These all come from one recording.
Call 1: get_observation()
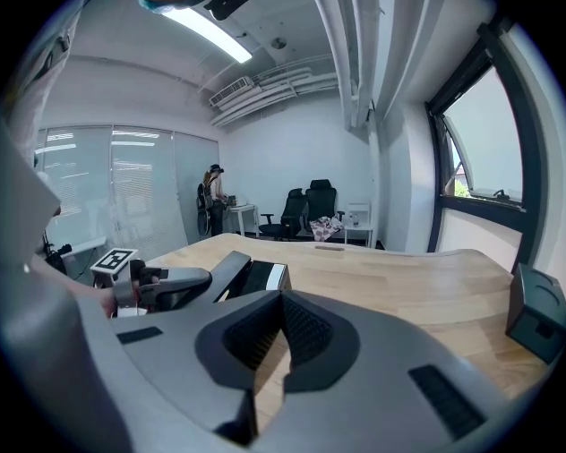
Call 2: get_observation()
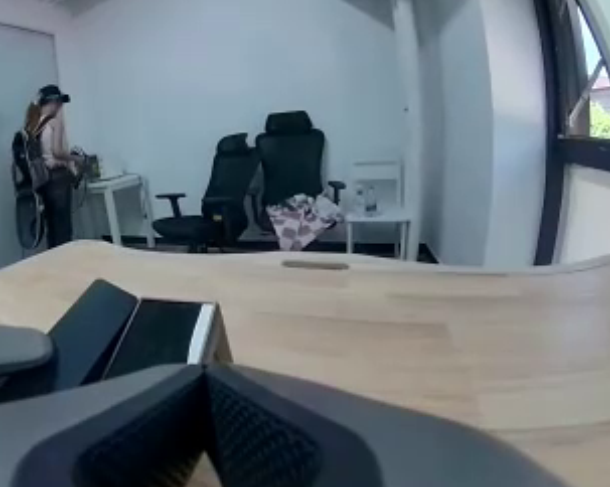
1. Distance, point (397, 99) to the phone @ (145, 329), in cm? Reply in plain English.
Estimated: 236.1 cm.
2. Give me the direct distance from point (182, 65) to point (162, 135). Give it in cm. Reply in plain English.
64.8 cm or so.
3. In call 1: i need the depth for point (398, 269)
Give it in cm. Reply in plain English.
Somewhere near 31.5 cm.
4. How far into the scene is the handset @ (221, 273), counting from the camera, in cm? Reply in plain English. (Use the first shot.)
Estimated at 21.8 cm.
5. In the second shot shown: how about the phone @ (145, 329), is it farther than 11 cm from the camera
yes
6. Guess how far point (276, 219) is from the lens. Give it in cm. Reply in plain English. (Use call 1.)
It's roughly 277.4 cm from the lens.
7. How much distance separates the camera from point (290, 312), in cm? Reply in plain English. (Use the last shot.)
Approximately 40.6 cm.
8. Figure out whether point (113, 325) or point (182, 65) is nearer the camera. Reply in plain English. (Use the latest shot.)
The nearer one is point (113, 325).
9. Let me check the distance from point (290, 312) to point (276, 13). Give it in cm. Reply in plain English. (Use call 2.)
Around 243.4 cm, point to point.
